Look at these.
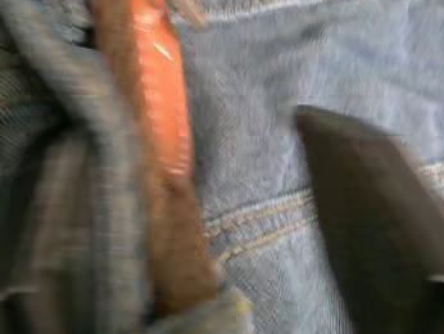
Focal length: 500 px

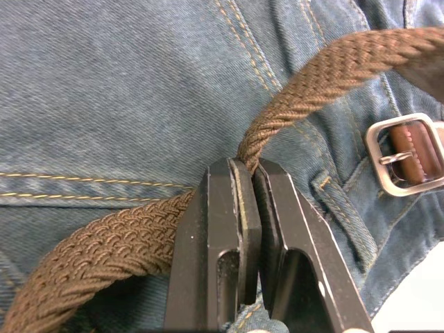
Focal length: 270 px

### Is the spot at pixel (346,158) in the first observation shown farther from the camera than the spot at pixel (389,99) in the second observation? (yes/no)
no

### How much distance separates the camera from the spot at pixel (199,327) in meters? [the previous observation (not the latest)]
0.080

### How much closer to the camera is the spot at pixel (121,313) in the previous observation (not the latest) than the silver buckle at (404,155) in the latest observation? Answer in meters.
0.072

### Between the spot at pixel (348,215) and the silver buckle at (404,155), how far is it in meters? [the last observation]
0.048

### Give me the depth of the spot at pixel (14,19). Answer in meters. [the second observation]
0.092

